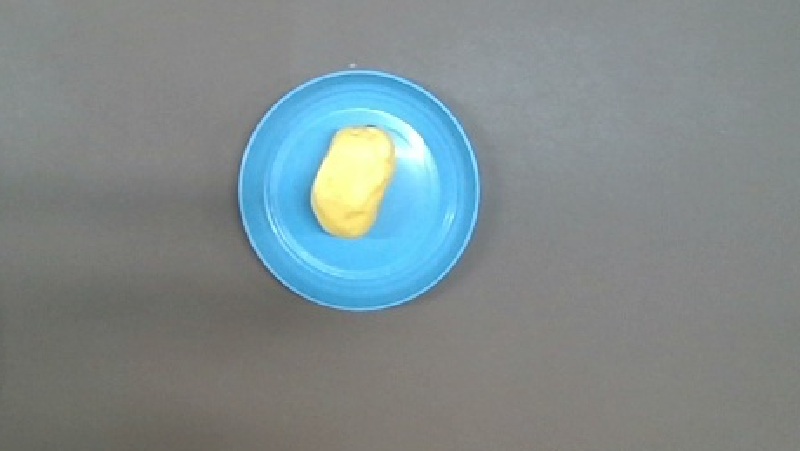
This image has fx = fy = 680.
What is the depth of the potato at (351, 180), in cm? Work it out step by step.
Real size ≈ 9.1 cm
Edges: (332, 234), (372, 126)
Size in pixels = √((372 − 332)² + (234 − 126)²) = 115 px
Depth = focal length × real size / size in pixels = 680 × 9.1 / 115 = 53.8 cm
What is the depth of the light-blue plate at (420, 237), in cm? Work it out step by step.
Real size ≈ 19.8 cm
Edges: (239, 189), (479, 189)
Size in pixels = 479 − 239 = 240 px
Depth = focal length × real size / size in pixels = 680 × 19.8 / 240 = 56.1 cm
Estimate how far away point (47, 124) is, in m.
0.576
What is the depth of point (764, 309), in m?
0.576
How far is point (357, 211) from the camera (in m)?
0.525
